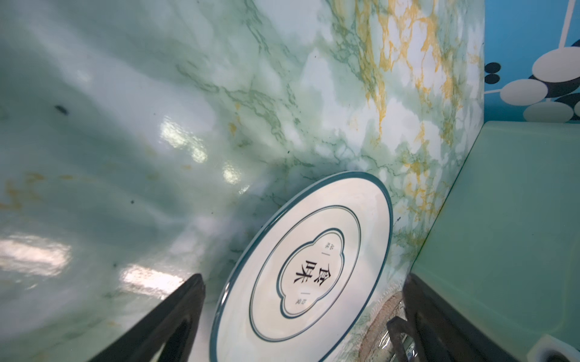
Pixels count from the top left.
[INFO] the plate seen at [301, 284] distance along gripper axis (cm): 4.8
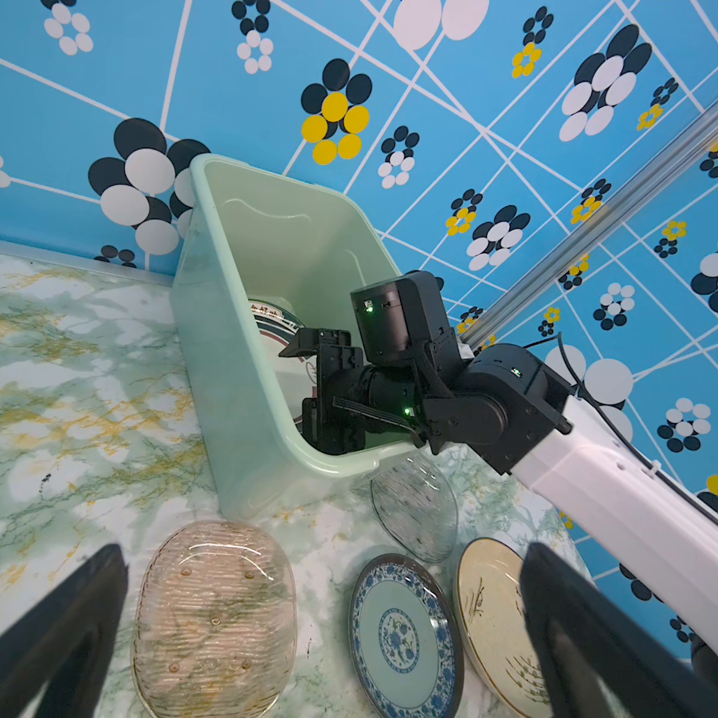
[INFO] the blue-patterned white plate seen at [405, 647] distance along gripper axis (cm): 18.5
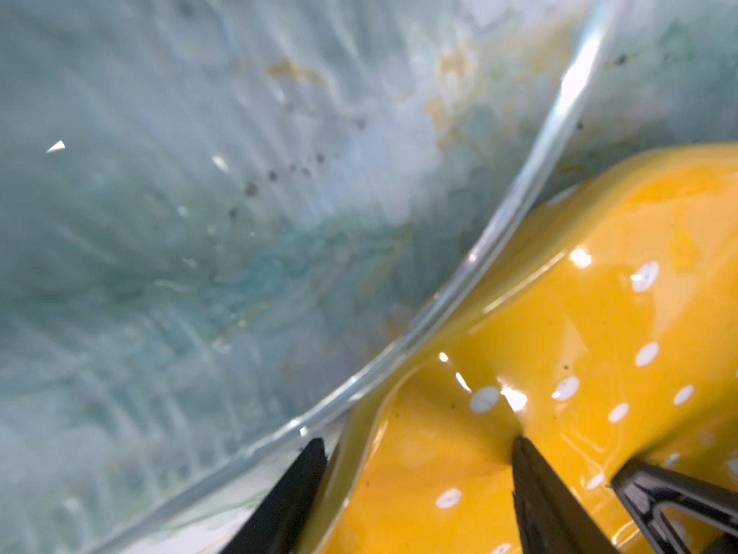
[INFO] the yellow scalloped plate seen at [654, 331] distance along gripper axis (cm): 1.5
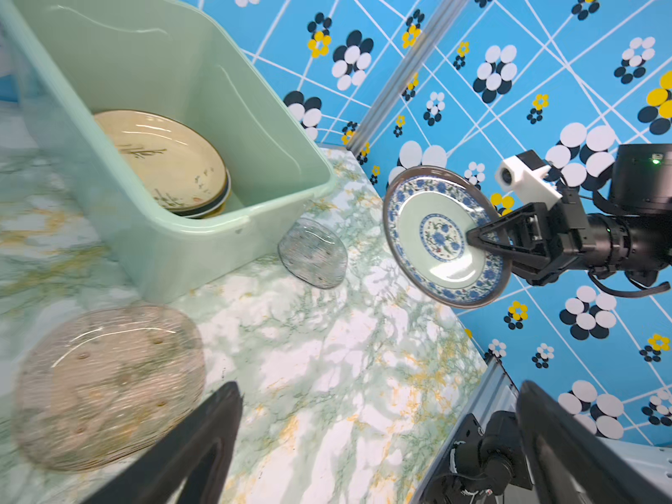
[INFO] the plate seen at [434, 207] distance along gripper axis (cm): 22.6
